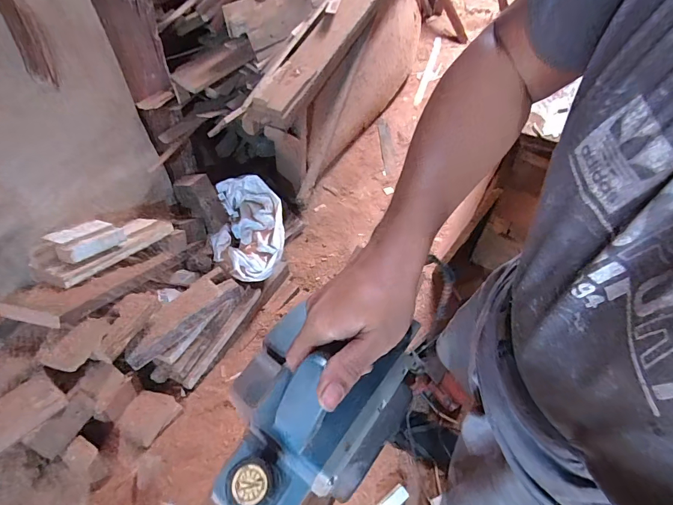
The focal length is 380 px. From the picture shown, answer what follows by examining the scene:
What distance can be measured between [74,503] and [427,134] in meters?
1.139

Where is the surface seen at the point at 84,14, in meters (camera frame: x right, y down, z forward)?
(-0.611, -0.577, 0.917)

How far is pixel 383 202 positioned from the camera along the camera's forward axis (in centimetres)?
175.8

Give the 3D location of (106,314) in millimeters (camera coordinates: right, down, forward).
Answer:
(-586, 157, 965)

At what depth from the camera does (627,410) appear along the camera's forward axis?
0.222 meters

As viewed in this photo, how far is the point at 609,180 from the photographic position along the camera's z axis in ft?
0.730

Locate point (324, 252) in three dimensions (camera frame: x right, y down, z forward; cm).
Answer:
(-5.4, -0.1, 165.5)

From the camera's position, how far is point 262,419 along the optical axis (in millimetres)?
331

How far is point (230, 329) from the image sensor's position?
127.3 cm

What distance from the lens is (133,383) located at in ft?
3.341

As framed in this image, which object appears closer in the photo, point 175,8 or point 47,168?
point 47,168

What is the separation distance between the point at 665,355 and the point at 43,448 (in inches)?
44.00

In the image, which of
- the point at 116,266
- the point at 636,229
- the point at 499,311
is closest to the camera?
the point at 636,229

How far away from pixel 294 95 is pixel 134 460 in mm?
1106

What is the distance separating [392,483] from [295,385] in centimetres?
100.9

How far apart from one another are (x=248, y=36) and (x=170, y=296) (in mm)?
891

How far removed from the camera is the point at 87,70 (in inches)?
36.81

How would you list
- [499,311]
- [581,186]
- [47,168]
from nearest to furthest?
[581,186] → [499,311] → [47,168]

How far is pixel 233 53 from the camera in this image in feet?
4.156

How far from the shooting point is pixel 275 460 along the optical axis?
1.140 feet

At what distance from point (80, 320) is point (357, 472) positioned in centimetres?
85.8

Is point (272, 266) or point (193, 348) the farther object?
point (272, 266)

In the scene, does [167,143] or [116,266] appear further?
[167,143]
